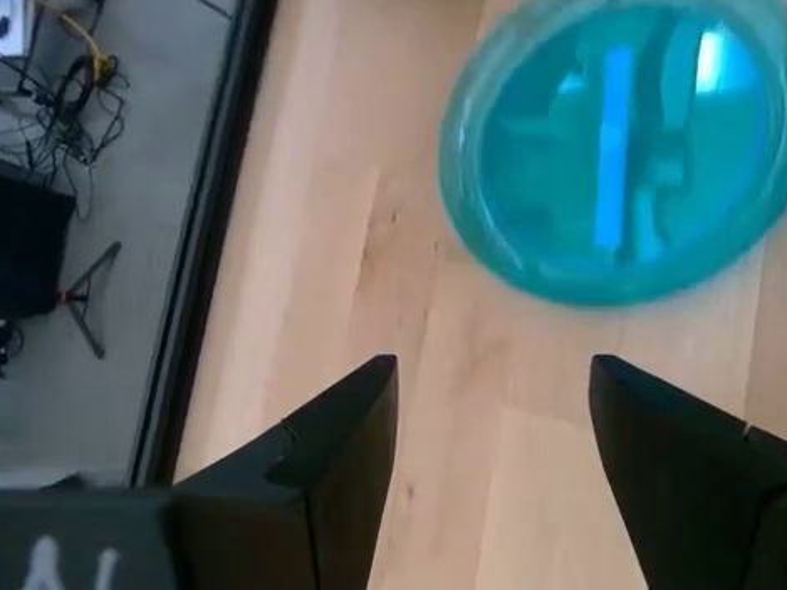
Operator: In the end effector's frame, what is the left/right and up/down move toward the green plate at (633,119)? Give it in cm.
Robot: 7.1 to the right, 4.6 up
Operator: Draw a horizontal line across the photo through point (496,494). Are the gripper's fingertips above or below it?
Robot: above
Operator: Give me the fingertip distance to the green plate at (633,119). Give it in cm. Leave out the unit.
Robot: 17.4
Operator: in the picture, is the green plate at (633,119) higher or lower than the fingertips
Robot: higher
